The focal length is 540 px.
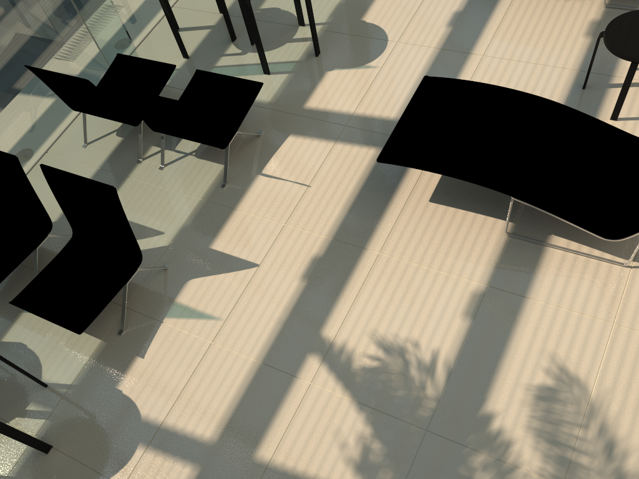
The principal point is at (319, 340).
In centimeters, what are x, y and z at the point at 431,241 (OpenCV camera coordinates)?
(83, -73, 402)

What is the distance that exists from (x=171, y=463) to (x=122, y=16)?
462 centimetres

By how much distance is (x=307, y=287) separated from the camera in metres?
4.02

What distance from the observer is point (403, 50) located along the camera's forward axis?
16.5 ft

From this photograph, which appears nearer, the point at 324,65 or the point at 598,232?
the point at 598,232

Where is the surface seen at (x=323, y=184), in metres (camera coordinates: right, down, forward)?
(0.03, -1.28, 4.45)

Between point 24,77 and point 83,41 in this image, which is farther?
point 83,41

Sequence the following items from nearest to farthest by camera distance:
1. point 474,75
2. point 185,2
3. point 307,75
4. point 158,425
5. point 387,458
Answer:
1. point 387,458
2. point 158,425
3. point 474,75
4. point 307,75
5. point 185,2

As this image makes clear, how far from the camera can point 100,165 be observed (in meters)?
5.02

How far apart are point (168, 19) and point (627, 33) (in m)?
3.96

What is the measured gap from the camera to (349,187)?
4.39m

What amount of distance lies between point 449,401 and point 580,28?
370cm

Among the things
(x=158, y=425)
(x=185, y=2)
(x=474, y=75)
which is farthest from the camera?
(x=185, y=2)

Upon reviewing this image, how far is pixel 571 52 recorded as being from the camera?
466 cm

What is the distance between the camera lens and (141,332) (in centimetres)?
408

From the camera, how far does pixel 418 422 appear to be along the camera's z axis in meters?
3.42

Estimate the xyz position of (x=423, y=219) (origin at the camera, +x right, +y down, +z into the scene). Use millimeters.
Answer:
(788, -916, 4124)

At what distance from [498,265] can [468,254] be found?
22 cm

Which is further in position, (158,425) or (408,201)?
(408,201)

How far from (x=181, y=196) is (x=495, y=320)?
2804 millimetres

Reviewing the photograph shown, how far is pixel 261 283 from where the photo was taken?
4102mm

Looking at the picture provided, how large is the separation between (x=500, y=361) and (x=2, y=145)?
4.59m

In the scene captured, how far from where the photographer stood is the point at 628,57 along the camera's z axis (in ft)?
12.6
